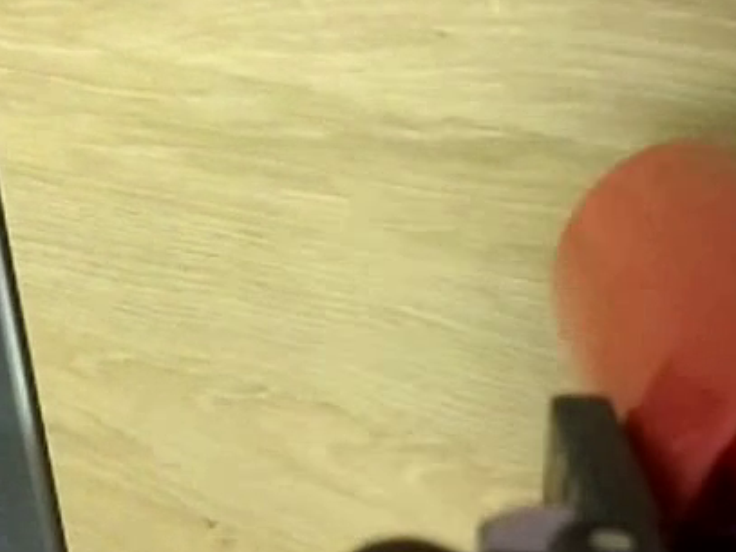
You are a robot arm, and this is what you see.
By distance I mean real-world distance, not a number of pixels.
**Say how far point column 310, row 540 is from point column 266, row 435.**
~4.3 cm

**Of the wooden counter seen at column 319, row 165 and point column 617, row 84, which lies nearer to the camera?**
point column 617, row 84

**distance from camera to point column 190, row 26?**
~37.7 cm

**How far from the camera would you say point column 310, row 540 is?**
~45.0 cm

